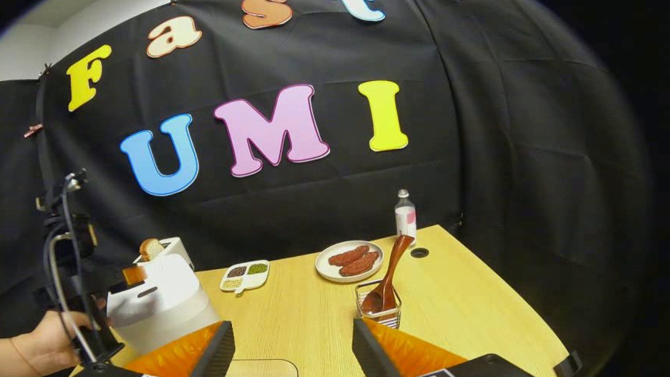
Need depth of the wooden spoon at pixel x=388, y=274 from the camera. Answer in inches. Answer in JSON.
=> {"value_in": 17.1}
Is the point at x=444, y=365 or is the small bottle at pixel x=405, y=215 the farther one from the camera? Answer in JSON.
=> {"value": "small bottle at pixel x=405, y=215"}
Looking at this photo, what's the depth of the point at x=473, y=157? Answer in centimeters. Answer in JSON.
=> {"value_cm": 96.6}
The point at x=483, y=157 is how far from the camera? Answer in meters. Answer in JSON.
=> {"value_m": 0.918}
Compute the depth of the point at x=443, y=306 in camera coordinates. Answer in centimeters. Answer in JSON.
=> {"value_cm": 45.4}
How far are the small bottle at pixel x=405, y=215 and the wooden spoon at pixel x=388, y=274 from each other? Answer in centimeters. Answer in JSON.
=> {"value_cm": 30.9}
